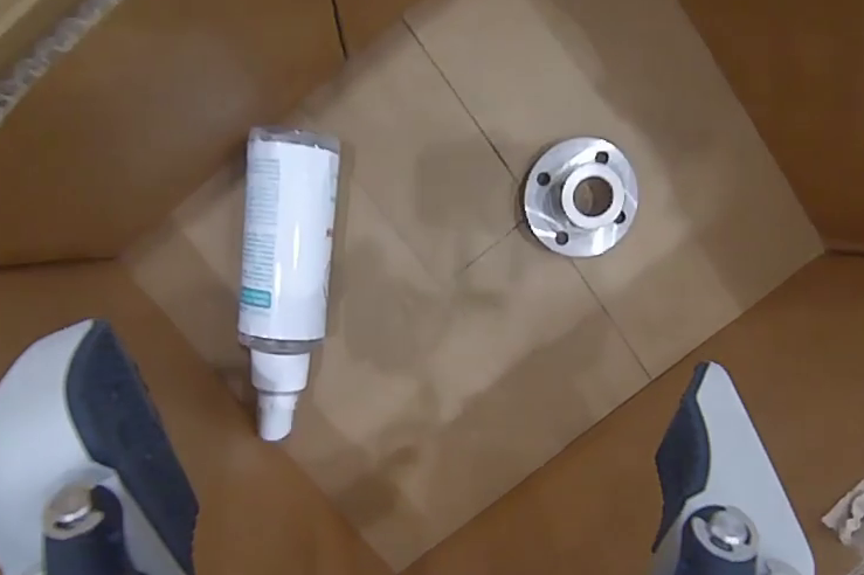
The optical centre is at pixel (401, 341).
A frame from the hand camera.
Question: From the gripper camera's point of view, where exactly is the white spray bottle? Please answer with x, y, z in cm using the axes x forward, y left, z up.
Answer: 23.5, 5.2, 3.8

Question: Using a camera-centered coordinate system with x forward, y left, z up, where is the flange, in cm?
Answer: 27.2, -8.4, 7.0

